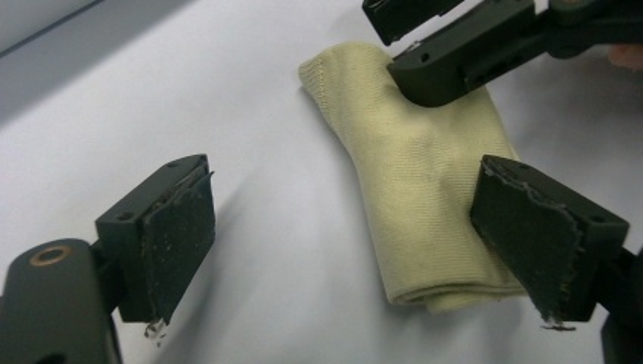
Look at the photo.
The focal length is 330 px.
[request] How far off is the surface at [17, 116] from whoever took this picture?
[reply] About 120mm.
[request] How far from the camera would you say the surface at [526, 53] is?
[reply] About 92mm.
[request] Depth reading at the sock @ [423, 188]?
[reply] About 95mm.
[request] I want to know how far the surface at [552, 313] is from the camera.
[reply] About 64mm.
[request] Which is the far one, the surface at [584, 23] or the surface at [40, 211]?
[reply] The surface at [40, 211].
